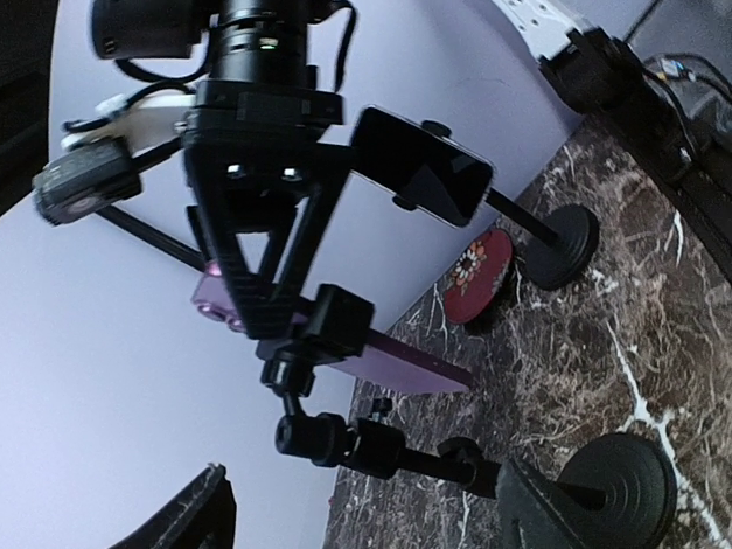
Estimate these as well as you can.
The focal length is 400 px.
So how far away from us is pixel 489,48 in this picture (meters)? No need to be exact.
About 0.52 meters.
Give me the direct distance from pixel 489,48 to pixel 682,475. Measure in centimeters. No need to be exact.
About 58 centimeters.
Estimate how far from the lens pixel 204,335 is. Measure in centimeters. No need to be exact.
About 80 centimeters.
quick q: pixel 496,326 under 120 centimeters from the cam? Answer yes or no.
Yes.
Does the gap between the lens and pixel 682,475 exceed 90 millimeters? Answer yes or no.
Yes.
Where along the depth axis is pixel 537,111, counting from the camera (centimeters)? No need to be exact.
About 57 centimeters.
